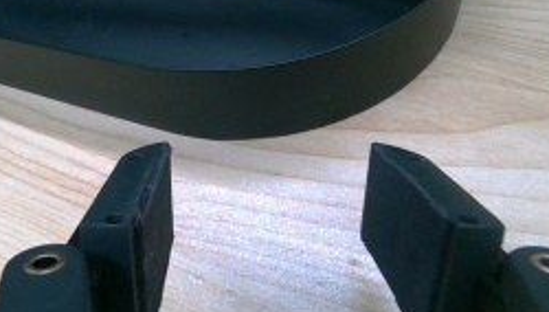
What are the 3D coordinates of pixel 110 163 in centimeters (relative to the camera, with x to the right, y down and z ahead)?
(-5.4, 0.3, 15.2)

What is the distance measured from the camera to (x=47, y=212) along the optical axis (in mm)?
143

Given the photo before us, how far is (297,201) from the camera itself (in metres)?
0.136

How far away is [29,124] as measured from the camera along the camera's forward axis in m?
0.168

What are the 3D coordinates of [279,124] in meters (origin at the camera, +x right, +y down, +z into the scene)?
(0.001, -0.010, 0.146)

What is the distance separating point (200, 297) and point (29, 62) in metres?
0.100

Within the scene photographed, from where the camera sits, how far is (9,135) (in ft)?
0.542

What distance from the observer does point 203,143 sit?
0.500 feet

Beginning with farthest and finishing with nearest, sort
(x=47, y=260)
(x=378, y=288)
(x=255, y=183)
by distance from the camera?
1. (x=255, y=183)
2. (x=378, y=288)
3. (x=47, y=260)

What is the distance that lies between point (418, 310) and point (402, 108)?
8.3 cm

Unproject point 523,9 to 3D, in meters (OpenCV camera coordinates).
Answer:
(0.085, -0.050, 0.174)

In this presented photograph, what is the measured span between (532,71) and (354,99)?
0.189ft

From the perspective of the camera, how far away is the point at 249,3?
19.2cm

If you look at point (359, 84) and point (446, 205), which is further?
point (359, 84)

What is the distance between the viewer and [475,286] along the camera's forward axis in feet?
0.248

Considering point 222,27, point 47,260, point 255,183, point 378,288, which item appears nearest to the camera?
point 47,260

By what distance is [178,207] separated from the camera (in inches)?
5.46

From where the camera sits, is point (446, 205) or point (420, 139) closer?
point (446, 205)

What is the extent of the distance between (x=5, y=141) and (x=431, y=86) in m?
0.147

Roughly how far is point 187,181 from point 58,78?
0.060 m

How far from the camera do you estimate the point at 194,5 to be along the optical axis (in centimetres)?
19.6

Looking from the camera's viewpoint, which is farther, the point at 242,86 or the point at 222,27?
the point at 222,27

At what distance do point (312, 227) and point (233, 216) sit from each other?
0.022 metres
